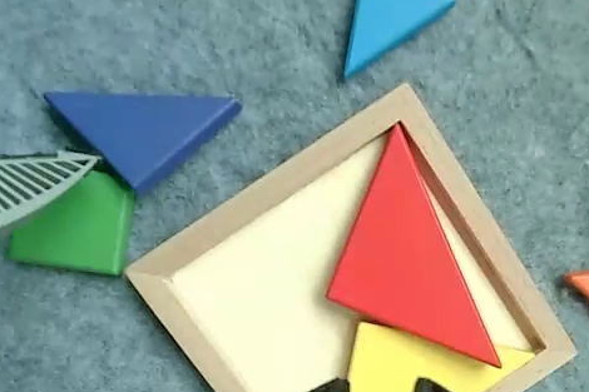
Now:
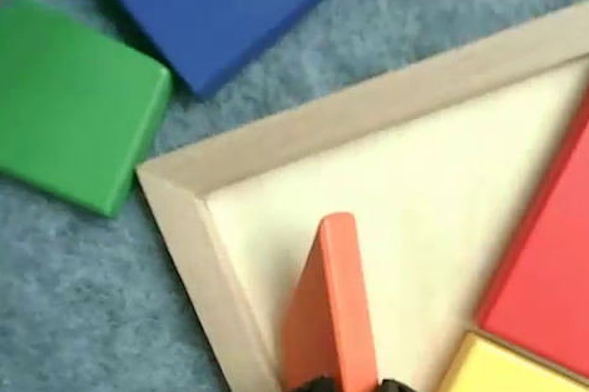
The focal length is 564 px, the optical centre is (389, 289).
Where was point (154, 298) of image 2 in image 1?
[131, 328]
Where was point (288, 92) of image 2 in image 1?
[204, 191]
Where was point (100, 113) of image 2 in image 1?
[88, 217]
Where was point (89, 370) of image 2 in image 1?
[93, 379]
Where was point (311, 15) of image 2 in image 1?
[211, 144]
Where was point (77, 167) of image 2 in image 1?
[76, 251]
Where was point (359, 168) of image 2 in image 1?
[252, 231]
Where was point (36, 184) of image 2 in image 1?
[52, 264]
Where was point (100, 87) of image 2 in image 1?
[86, 202]
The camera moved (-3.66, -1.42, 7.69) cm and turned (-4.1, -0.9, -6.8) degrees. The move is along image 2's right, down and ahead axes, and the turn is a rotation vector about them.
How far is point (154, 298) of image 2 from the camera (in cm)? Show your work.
Match in image 1: (131, 328)
Lens distortion: small
Without the rotation = (131, 328) rotated by (4.1, 0.9, 6.8) degrees = (141, 257)
Shift in y = 257 - 298 = -41 px
Pixels from centre = 257 - 289 = -32 px
Depth = (focal length * move down - pixels from centre * move ahead) / shift = (564 * (-1.42) - (-32) * 7.69) / (-41) = (-800.88 - (-246.08)) / (-41) = -554.8 / (-41) = 13.5 cm
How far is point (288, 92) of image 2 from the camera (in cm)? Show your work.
Match in image 1: (204, 191)
Lens distortion: small
Without the rotation = (204, 191) rotated by (4.1, 0.9, 6.8) degrees = (226, 128)
Shift in x = 226 - 288 = -62 px
Pixels from centre = 226 - 389 = -163 px
Depth = (focal length * move right - pixels from centre * move ahead) / shift = (564 * (-3.66) - (-163) * 7.69) / (-62) = (-2064.24 - (-1253.47)) / (-62) = -810.77 / (-62) = 13.1 cm
